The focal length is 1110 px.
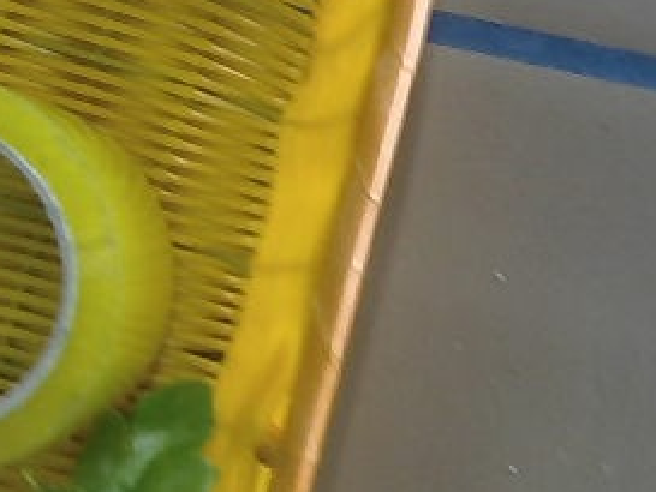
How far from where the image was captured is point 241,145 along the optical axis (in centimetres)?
34.1

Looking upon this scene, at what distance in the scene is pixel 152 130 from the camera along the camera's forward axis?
34.6 centimetres

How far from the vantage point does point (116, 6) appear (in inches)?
13.70

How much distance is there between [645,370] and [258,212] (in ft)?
0.41

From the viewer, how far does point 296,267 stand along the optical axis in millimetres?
297

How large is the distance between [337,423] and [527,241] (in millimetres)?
80

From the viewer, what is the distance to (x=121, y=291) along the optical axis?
29.5 centimetres

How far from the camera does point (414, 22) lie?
0.28 m

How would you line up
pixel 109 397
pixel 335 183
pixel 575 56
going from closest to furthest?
pixel 335 183
pixel 109 397
pixel 575 56

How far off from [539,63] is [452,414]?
0.11m

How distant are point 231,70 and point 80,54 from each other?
47mm

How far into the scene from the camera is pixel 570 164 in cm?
33.0

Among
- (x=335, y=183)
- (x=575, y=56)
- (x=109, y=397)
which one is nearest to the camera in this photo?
(x=335, y=183)

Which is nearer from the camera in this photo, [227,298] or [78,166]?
[78,166]

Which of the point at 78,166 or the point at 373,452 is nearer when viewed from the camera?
the point at 78,166

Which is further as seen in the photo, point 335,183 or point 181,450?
point 181,450

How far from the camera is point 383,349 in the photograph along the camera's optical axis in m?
0.33

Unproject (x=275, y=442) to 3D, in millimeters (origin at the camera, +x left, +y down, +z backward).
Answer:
(13, 50, -278)

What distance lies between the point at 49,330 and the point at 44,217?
3.5 cm

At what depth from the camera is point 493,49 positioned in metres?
0.34

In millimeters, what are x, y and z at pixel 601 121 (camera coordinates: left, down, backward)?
(-82, -37, -329)

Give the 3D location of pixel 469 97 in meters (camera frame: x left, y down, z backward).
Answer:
(-0.043, -0.045, -0.336)

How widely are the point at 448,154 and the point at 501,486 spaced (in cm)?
10.1
